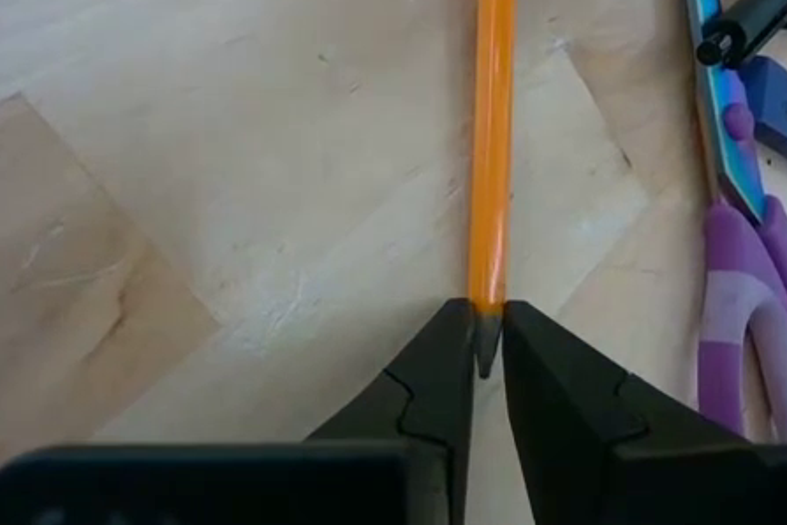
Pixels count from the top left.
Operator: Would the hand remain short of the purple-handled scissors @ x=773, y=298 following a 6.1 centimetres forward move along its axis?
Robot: no
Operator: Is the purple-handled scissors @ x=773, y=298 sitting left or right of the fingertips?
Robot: right
